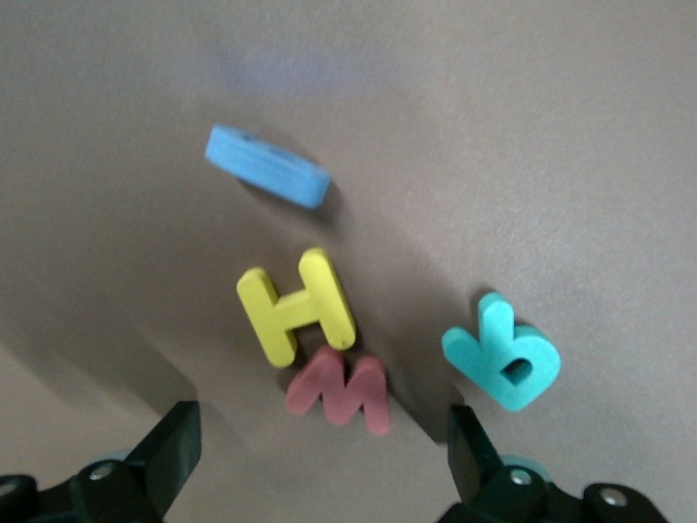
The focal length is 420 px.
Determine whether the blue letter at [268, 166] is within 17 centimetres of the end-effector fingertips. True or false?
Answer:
True.
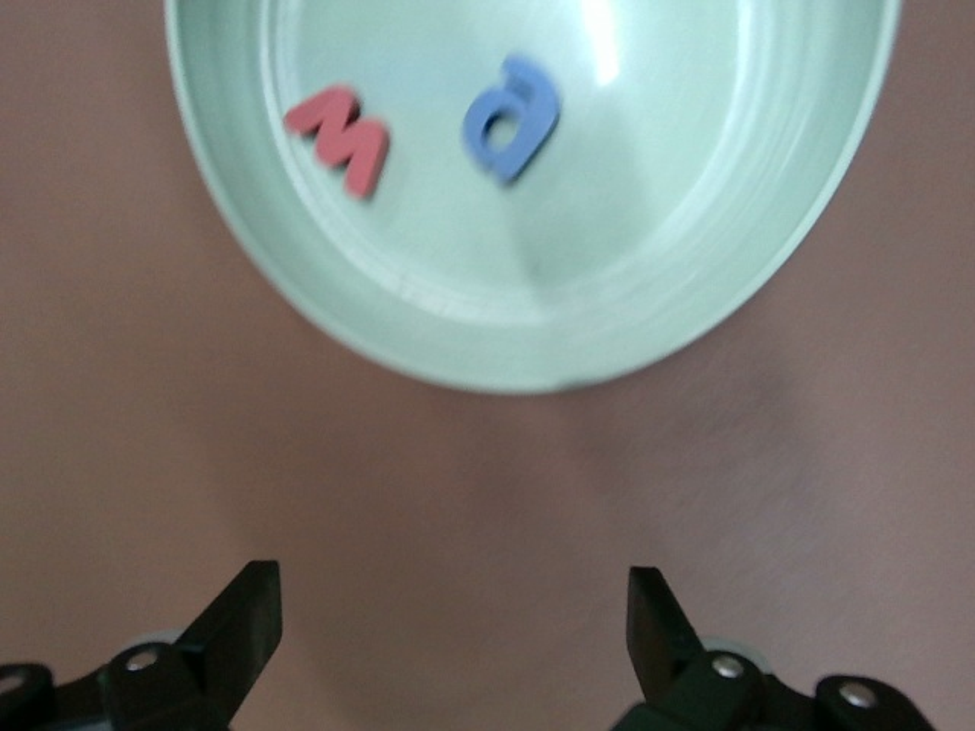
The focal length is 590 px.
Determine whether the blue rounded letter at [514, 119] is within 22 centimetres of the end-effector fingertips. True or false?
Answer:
True.
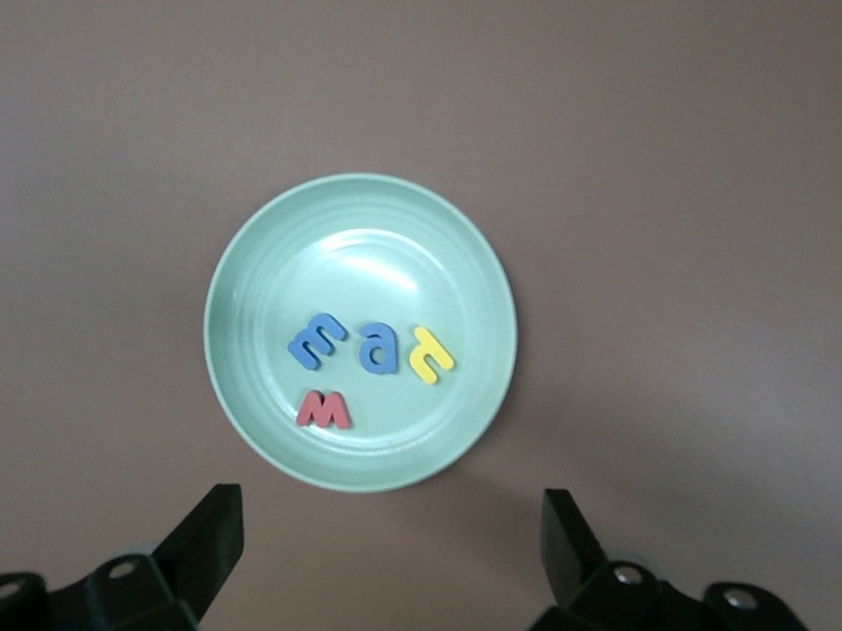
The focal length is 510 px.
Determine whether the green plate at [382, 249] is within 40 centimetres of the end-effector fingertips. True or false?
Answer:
True.
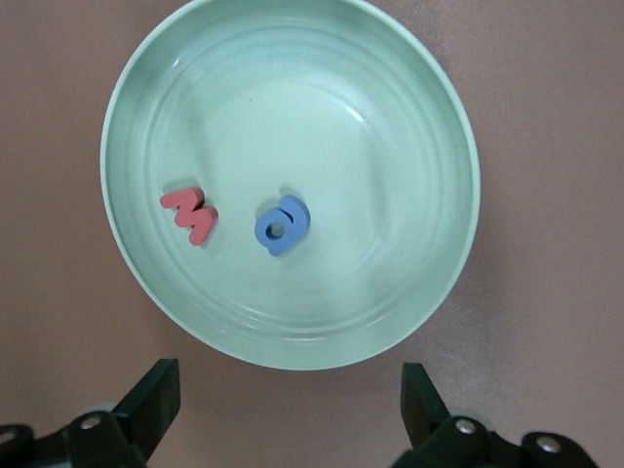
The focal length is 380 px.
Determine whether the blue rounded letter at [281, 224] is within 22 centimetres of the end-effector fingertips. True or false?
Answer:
True.
